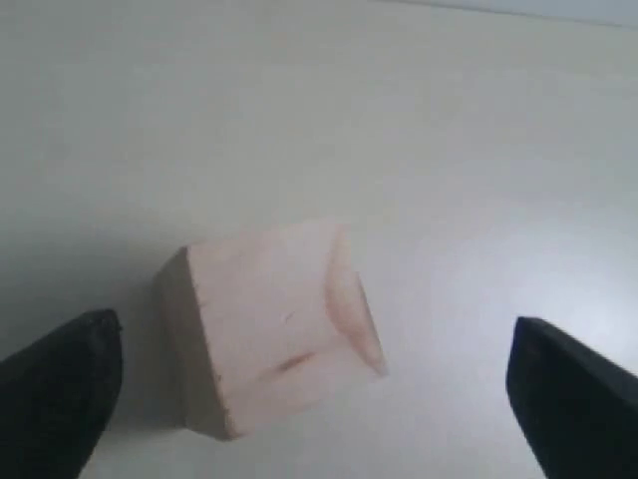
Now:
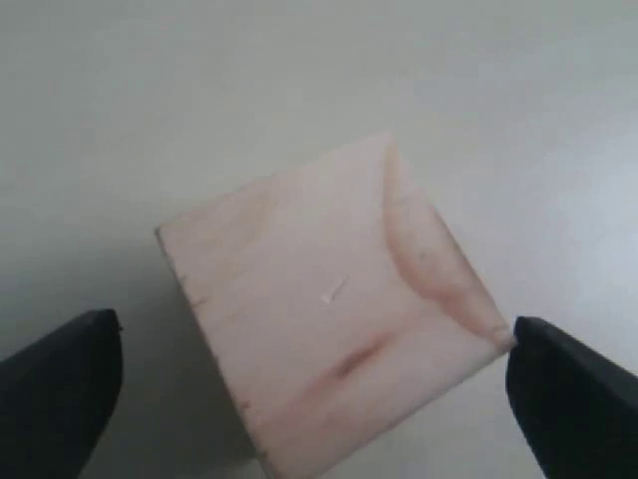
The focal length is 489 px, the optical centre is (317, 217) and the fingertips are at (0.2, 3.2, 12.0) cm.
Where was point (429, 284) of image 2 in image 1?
[344, 325]
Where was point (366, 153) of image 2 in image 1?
[323, 231]
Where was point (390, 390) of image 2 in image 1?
[309, 385]
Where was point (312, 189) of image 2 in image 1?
[285, 246]
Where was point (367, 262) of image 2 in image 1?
[310, 303]
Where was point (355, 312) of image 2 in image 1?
[297, 333]
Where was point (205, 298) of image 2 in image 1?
[208, 302]
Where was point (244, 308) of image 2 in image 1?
[231, 314]
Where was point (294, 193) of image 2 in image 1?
[274, 245]
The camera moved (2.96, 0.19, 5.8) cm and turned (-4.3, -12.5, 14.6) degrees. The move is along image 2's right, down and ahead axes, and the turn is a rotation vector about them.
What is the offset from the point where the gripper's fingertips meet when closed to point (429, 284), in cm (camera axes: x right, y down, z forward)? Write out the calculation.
Same point in image 1: (344, 325)
Lens distortion: small
With the camera's turn undone = (344, 325) rotated by (4.3, 12.5, -14.6) degrees = (475, 267)
Shift in x = 475 - 429 = 46 px
Pixels from centre = 475 - 317 = 158 px
Depth = (focal length * move right - pixels from centre * move ahead) / shift = (489 * 2.96 - 158 * 5.8) / 46 = (1447.44 - 916.4) / 46 = 531.04 / 46 = 11.5 cm
Right of the camera = (x - centre x) * depth / focal length = (429 - 317) * 11.5 / 489 = 2.6 cm
Down from the camera = (y - centre y) * depth / focal length = (284 - 217) * 11.5 / 489 = 1.6 cm
From the fingertips = (right, down, depth) - fingertips = (2.6, 1.6, 11.5) - (0.2, 3.2, 12.0) = (2.4, -1.6, -0.5) cm
Between the fingers? maybe
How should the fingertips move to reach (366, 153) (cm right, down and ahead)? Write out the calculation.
Same point in image 1: (323, 231)
Lens distortion: small
With the camera's turn undone = (323, 231) rotated by (4.3, 12.5, -14.6) degrees = (429, 179)
Shift in x = 429 - 366 = 63 px
Pixels from centre = 429 - 317 = 112 px
Depth = (focal length * move right - pixels from centre * move ahead) / shift = (489 * 2.96 - 112 * 5.8) / 63 = (1447.44 - 649.6) / 63 = 797.84 / 63 = 12.7 cm
Right of the camera = (x - centre x) * depth / focal length = (366 - 317) * 12.7 / 489 = 1.3 cm
Down from the camera = (y - centre y) * depth / focal length = (153 - 217) * 12.7 / 489 = -1.7 cm
From the fingertips = (right, down, depth) - fingertips = (1.3, -1.7, 12.7) - (0.2, 3.2, 12.0) = (1.1, -4.9, 0.7) cm
Between the fingers? no
